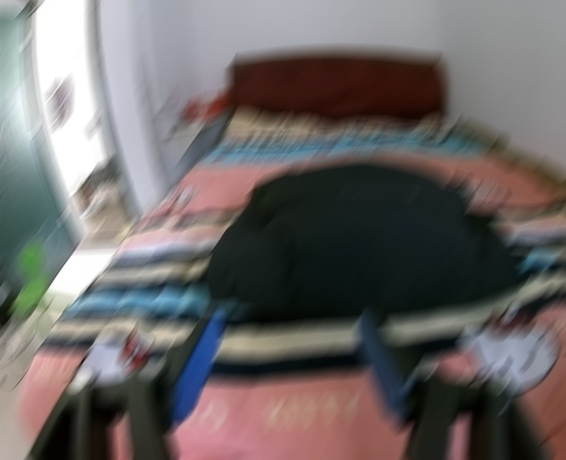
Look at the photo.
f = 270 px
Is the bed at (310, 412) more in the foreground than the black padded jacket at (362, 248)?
yes
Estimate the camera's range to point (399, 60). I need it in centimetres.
approximately 140.0 cm
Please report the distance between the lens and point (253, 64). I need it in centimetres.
approximately 153.4 cm
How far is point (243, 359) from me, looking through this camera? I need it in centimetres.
approximately 29.8 cm
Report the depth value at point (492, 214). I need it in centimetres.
approximately 59.5 cm
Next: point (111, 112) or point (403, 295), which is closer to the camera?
point (403, 295)
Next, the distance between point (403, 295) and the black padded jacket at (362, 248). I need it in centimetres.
approximately 8.6 cm
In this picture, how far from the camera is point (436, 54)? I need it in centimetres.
approximately 138.4 cm
